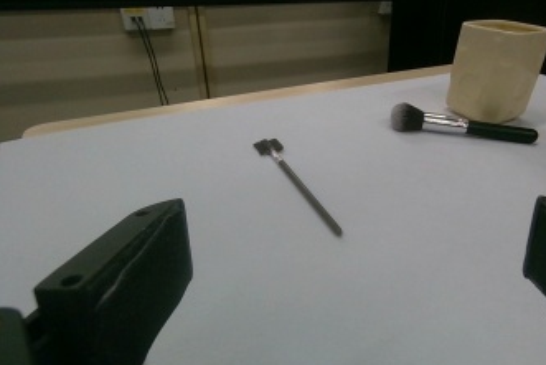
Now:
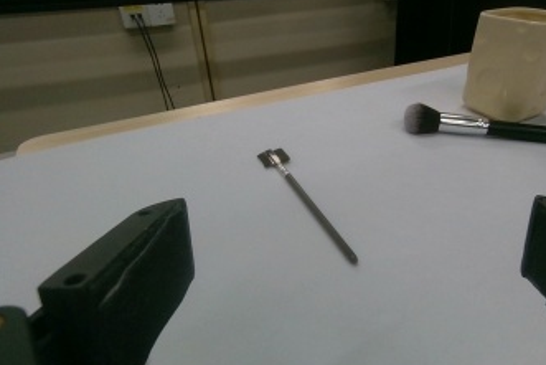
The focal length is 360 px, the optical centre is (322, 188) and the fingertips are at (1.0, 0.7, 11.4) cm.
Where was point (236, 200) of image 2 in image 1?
[232, 183]
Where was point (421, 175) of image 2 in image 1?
[404, 167]
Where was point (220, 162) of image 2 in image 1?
[217, 150]
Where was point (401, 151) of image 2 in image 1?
[388, 146]
